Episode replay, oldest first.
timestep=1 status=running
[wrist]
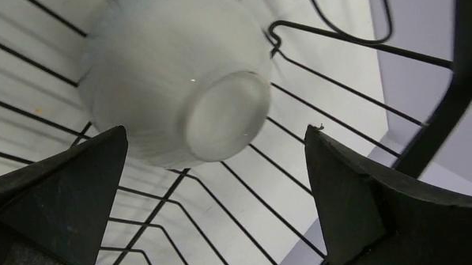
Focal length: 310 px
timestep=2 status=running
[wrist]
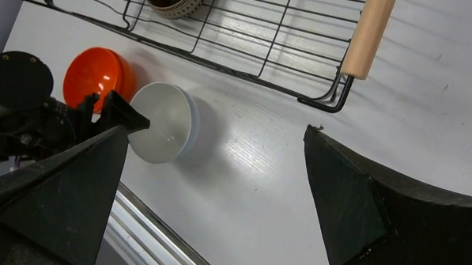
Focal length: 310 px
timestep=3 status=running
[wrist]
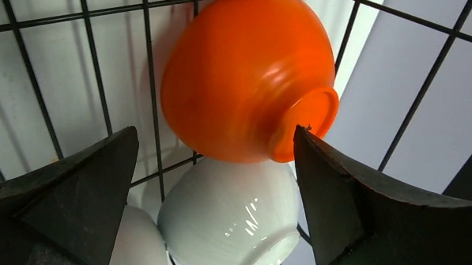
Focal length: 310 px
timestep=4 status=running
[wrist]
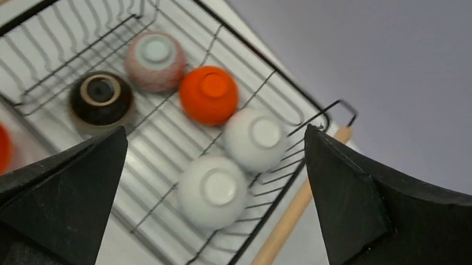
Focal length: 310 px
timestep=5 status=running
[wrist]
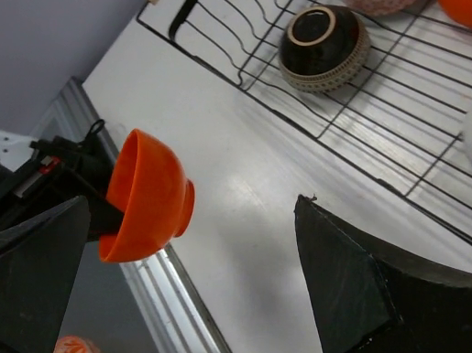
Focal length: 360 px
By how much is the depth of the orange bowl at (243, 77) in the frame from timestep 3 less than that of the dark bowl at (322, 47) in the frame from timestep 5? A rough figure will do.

261 mm.

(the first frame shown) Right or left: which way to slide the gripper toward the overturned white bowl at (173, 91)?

Left.

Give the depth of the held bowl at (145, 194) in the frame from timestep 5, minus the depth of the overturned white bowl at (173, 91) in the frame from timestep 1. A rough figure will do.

118 mm.

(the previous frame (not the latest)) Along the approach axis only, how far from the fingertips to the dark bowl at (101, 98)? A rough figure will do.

About 216 mm.

